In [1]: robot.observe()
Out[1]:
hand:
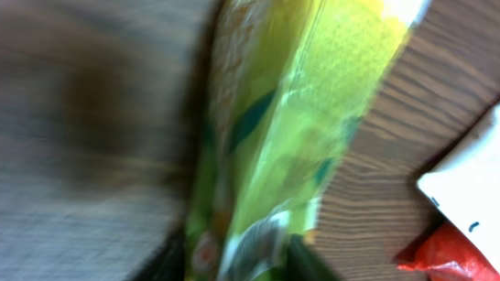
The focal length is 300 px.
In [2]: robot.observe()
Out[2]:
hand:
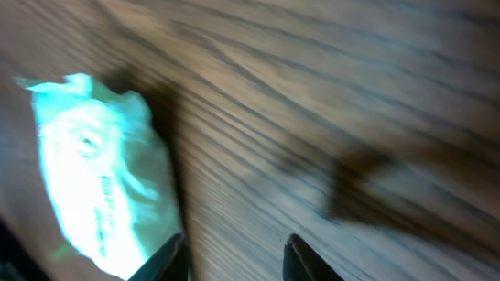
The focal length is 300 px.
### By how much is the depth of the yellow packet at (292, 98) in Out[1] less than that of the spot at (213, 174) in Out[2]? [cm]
5.4 centimetres

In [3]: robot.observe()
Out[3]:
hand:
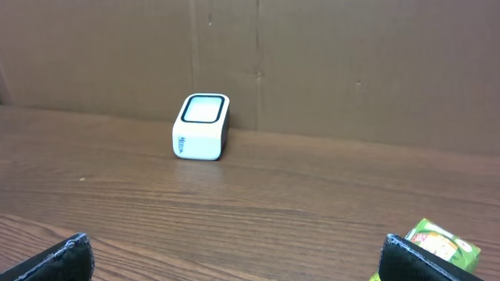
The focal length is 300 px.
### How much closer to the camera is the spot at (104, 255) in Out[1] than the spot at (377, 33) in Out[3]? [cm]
41.6 centimetres

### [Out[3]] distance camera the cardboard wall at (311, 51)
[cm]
57.2 centimetres

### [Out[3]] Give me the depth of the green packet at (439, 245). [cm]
28.6 centimetres

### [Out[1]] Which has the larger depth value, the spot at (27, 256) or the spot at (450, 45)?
the spot at (450, 45)

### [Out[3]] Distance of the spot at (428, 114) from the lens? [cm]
56.2 centimetres

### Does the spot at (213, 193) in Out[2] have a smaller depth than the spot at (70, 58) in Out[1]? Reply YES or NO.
NO

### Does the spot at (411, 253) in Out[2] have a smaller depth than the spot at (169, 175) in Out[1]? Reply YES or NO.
YES

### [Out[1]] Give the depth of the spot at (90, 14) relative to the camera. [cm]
9.4 centimetres

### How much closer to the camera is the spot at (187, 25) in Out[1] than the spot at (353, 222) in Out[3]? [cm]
27.9 centimetres

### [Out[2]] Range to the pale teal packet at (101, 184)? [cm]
12.5 centimetres

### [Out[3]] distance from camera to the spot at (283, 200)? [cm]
42.6 centimetres

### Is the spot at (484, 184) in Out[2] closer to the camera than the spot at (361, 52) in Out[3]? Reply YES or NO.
YES

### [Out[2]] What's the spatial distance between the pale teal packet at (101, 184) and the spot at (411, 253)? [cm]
11.9 centimetres

